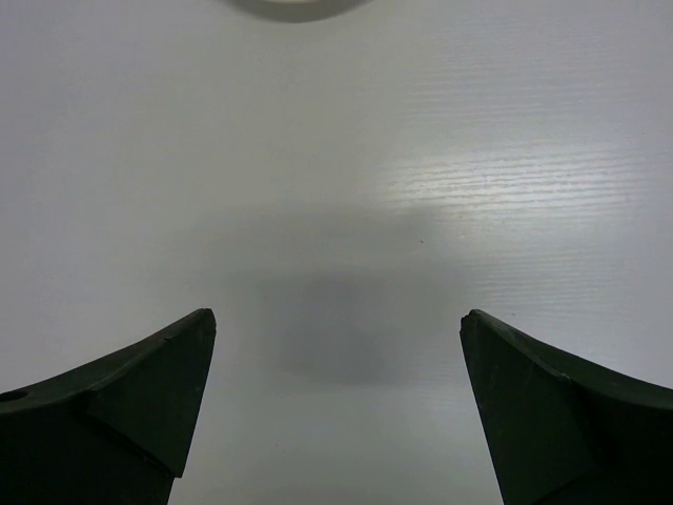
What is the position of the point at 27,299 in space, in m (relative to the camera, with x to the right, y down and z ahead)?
(-0.262, 0.034, 0.339)

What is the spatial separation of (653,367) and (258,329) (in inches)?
10.33

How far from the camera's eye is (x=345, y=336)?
0.292 m

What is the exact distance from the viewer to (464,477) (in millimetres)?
287

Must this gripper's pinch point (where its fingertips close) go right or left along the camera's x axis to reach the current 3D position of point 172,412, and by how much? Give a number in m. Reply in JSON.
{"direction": "left", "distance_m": 0.044}

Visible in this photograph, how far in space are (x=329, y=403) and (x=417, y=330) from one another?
0.276 feet

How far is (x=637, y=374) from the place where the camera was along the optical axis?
25.9 centimetres

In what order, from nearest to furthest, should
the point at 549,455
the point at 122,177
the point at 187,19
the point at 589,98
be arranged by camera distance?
the point at 549,455 < the point at 589,98 < the point at 187,19 < the point at 122,177

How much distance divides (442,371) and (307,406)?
10.1 centimetres

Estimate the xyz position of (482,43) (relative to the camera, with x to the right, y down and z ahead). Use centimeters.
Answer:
(8.7, -13.4, 25.7)

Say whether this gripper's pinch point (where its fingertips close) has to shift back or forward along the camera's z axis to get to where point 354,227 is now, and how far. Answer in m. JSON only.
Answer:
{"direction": "forward", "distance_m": 0.134}

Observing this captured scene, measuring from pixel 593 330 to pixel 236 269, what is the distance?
245 millimetres

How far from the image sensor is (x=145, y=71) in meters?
0.300

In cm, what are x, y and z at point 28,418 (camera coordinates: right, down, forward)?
(-4.7, 2.4, 6.1)

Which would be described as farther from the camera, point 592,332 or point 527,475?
point 592,332

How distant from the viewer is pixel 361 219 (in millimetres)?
282

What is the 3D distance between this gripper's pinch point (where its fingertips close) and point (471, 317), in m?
0.047

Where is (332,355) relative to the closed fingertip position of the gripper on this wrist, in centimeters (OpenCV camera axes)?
(-0.5, 4.8, 14.6)

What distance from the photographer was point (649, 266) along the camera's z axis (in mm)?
252

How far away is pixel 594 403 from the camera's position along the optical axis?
0.236 feet

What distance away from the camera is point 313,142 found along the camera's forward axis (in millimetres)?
283

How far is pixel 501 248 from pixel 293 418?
190 mm

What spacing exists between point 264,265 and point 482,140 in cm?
17.0

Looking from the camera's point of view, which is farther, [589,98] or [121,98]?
[121,98]

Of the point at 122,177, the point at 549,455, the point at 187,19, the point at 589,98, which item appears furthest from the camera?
the point at 122,177

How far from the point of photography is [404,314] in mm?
283
